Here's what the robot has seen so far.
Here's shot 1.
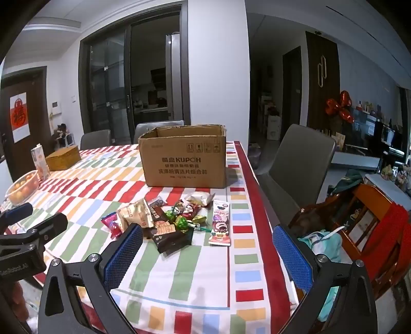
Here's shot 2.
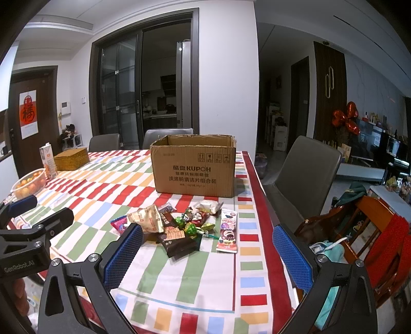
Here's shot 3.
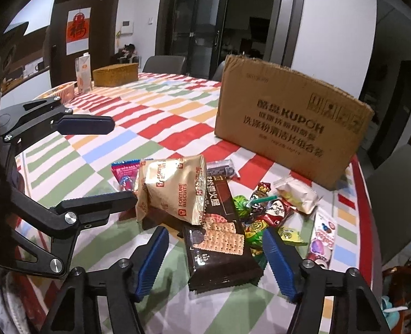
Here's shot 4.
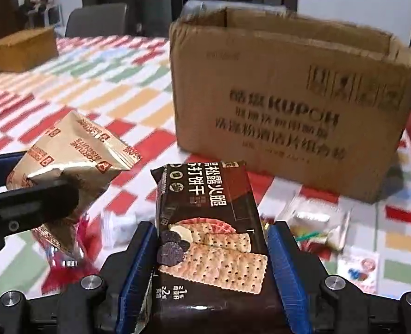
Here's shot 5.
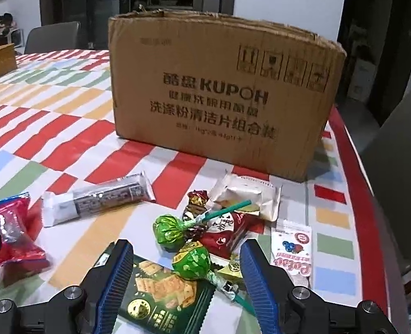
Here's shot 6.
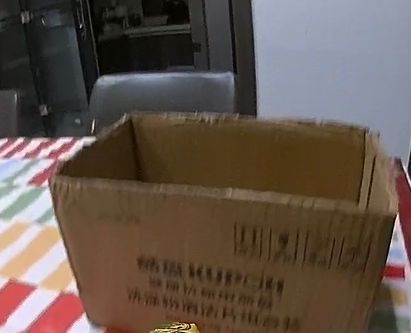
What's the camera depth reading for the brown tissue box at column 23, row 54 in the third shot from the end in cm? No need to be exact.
64 centimetres
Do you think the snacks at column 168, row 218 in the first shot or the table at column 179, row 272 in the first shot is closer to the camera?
The table
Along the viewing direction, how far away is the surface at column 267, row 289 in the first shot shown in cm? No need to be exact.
18 centimetres
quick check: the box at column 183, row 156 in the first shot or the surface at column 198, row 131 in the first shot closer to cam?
The box at column 183, row 156 in the first shot
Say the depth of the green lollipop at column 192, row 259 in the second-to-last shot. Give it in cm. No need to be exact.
15 centimetres
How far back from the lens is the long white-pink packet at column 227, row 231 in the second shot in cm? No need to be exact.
31 centimetres
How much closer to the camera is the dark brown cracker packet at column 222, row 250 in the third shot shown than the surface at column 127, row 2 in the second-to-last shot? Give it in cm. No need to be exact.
124 centimetres
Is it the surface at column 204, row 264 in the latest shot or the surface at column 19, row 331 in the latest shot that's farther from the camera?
The surface at column 19, row 331 in the latest shot
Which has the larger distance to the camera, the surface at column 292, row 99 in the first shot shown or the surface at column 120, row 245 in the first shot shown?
The surface at column 292, row 99 in the first shot shown
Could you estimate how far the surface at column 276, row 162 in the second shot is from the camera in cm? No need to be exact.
278 centimetres
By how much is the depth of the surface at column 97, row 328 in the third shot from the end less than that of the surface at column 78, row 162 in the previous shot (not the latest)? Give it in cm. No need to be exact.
19 centimetres
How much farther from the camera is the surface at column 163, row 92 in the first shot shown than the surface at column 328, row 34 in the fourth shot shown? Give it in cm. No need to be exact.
311 centimetres
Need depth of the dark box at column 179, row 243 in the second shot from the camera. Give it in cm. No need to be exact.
27 centimetres
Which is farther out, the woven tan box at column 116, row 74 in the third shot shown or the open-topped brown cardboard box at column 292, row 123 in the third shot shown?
The woven tan box
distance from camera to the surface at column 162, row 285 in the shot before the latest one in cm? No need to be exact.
15 centimetres
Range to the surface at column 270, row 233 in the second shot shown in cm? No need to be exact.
32 centimetres
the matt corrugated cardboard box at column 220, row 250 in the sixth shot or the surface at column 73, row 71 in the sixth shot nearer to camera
The matt corrugated cardboard box at column 220, row 250 in the sixth shot
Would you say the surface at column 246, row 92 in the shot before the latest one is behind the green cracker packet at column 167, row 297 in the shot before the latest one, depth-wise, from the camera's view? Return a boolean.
True
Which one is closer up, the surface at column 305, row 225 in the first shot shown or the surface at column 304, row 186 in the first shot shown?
The surface at column 305, row 225 in the first shot shown
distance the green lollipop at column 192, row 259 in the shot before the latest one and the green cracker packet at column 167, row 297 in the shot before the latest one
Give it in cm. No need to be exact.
3 centimetres
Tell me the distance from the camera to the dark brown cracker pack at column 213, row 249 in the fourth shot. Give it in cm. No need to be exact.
12 centimetres
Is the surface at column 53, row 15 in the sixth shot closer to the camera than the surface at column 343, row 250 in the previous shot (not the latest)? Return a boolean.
False
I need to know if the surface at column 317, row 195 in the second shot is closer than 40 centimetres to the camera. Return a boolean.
False
